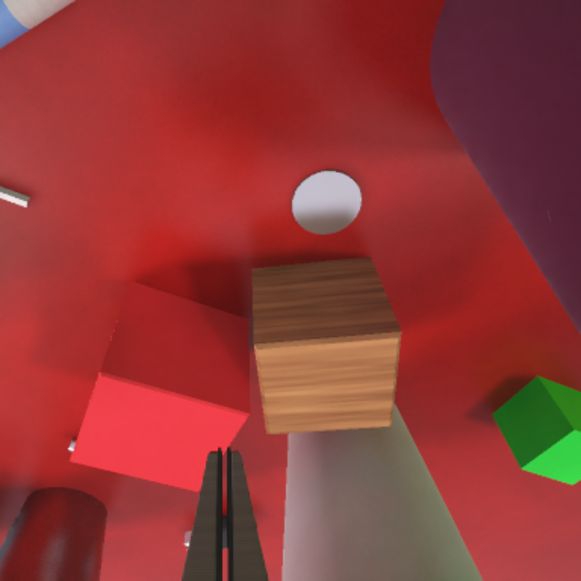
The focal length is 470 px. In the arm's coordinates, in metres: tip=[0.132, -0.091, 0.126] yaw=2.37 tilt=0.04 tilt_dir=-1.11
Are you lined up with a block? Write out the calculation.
Block: at (324, 347)
Spot straight below the gripper: (231, 274)
Gap right in the image ≈ 0.027 m
Gap up in the image ≈ 0.004 m
Image right, in the arm's axes = (cos(yaw), sin(yaw)) = (cos(2.37), sin(2.37)) = (-0.717, 0.697)
Image up, in the arm's axes = (-sin(yaw), cos(yaw)) = (-0.697, -0.717)
Move = gap right * image right + gap up * image up = 0.027 * (-0.717, 0.697) + 0.004 * (-0.697, -0.717) = (-0.022, 0.016) m
Target = tip + move = (0.132, -0.091) + (-0.022, 0.016) = (0.110, -0.075) m
Length of the move = sqrt((-0.022)^2 + 0.016^2) = 0.027 m
Lined up (within 0.02 m)? 0.027 >= 0.02, so no
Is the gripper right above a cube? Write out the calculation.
Cube: at (167, 389)
Spot straight below the gripper: (231, 274)
Gap right in the image ≈ -0.018 m
Gap up in the image ≈ -0.010 m
Image right, in the arm's axes = (cos(yaw), sin(yaw)) = (cos(2.37), sin(2.37)) = (-0.717, 0.697)
Image up, in the arm's axes = (-sin(yaw), cos(yaw)) = (-0.697, -0.717)
Move = gap right * image right + gap up * image up = -0.018 * (-0.717, 0.697) + (-0.010) * (-0.697, -0.717) = (0.020, -0.005) m
Target = tip + move = (0.132, -0.091) + (0.020, -0.005) = (0.152, -0.096) m
Length of the move = sqrt(0.020^2 + (-0.005)^2) = 0.021 m
Lined up (within 0.02 m)? 0.021 >= 0.02, so no
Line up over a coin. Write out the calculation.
Coin: at (326, 201)
Spot straight below the gripper: (231, 274)
Gap right in the image ≈ 0.029 m
Gap up in the image ≈ 0.030 m
Image right, in the arm's axes = (cos(yaw), sin(yaw)) = (cos(2.37), sin(2.37)) = (-0.717, 0.697)
Image up, in the arm's axes = (-sin(yaw), cos(yaw)) = (-0.697, -0.717)
Move = gap right * image right + gap up * image up = 0.029 * (-0.717, 0.697) + 0.030 * (-0.697, -0.717) = (-0.042, -0.001) m
Target = tip + move = (0.132, -0.091) + (-0.042, -0.001) = (0.090, -0.092) m
Length of the move = sqrt((-0.042)^2 + (-0.001)^2) = 0.042 m
Lined up already (within 0.02 m)? 0.042 >= 0.02, so no
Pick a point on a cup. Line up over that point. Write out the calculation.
Cup: at (366, 510)
Spot straight below the gripper: (231, 274)
Gap right in the image ≈ 0.045 m
Gap up in the image ≈ -0.051 m
Image right, in the arm's axes = (cos(yaw), sin(yaw)) = (cos(2.37), sin(2.37)) = (-0.717, 0.697)
Image up, in the arm's axes = (-sin(yaw), cos(yaw)) = (-0.697, -0.717)
Move = gap right * image right + gap up * image up = 0.045 * (-0.717, 0.697) + (-0.051) * (-0.697, -0.717) = (0.003, 0.068) m
Target = tip + move = (0.132, -0.091) + (0.003, 0.068) = (0.135, -0.023) m
Length of the move = sqrt(0.003^2 + 0.068^2) = 0.068 m
Lined up already (within 0.02 m)? 0.068 >= 0.02, so no
